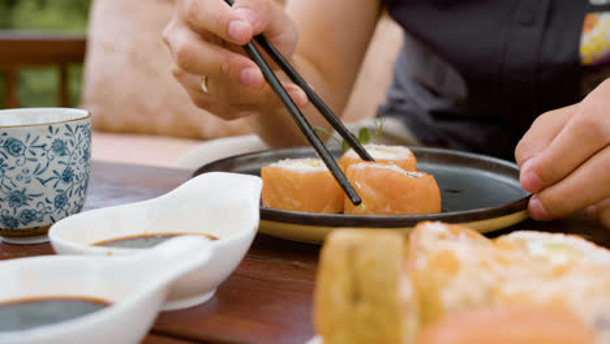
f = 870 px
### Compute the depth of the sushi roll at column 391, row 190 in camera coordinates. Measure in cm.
50.1 cm

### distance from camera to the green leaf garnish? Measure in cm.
58.5 cm

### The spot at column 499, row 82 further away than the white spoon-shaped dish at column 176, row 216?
yes

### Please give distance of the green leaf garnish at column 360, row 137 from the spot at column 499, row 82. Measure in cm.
21.0 cm

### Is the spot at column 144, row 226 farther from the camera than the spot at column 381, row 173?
no

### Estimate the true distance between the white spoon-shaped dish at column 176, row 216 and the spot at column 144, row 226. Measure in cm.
1.7 cm

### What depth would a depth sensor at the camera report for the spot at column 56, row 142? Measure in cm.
45.7 cm

